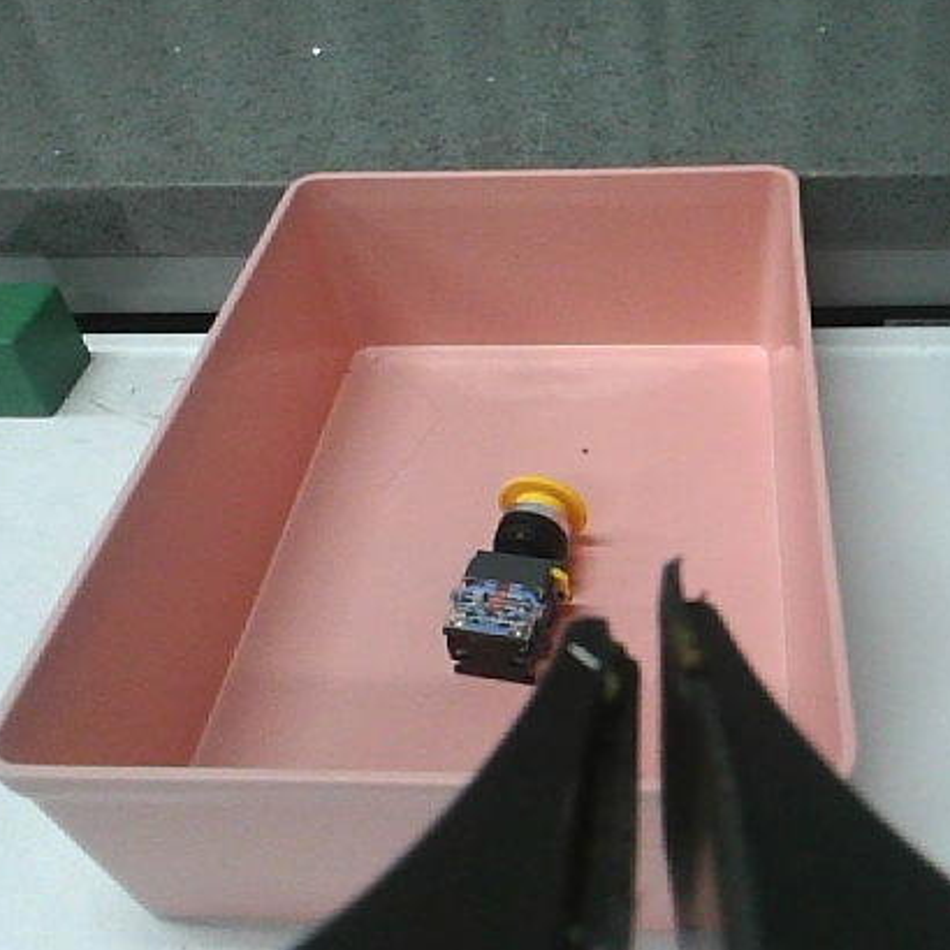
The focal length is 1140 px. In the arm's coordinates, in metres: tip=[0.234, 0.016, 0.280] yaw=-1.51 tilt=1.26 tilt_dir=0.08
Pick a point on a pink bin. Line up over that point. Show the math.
Pink bin: at (538, 186)
Spot straight below the gripper: (652, 698)
Offset right in the image: about -0.054 m
Offset up in the image: about 0.410 m
Image right, in the arm's axes = (cos(yaw), sin(yaw)) = (cos(-1.51), sin(-1.51)) = (0.061, -0.998)
Image up, in the arm's axes = (-sin(yaw), cos(yaw)) = (0.998, 0.061)
Move = offset right * image right + offset up * image up = -0.054 * (0.061, -0.998) + 0.410 * (0.998, 0.061) = (0.406, 0.079) m
New position = tip + move = (0.234, 0.016) + (0.406, 0.079) = (0.640, 0.095) m
Length of the move = sqrt(0.406^2 + 0.079^2) = 0.414 m
Lined up to begin with (within 0.02 m)? 0.414 >= 0.02, so no
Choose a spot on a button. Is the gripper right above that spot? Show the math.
Button: at (510, 594)
Spot straight below the gripper: (652, 698)
Offset right in the image: about -0.065 m
Offset up in the image: about 0.219 m
Image right, in the arm's axes = (cos(yaw), sin(yaw)) = (cos(-1.51), sin(-1.51)) = (0.061, -0.998)
Image up, in the arm's axes = (-sin(yaw), cos(yaw)) = (0.998, 0.061)
Move = offset right * image right + offset up * image up = -0.065 * (0.061, -0.998) + 0.219 * (0.998, 0.061) = (0.215, 0.078) m
New position = tip + move = (0.234, 0.016) + (0.215, 0.078) = (0.449, 0.094) m
Length of the move = sqrt(0.215^2 + 0.078^2) = 0.229 m
Lined up (within 0.02 m)? 0.229 >= 0.02, so no
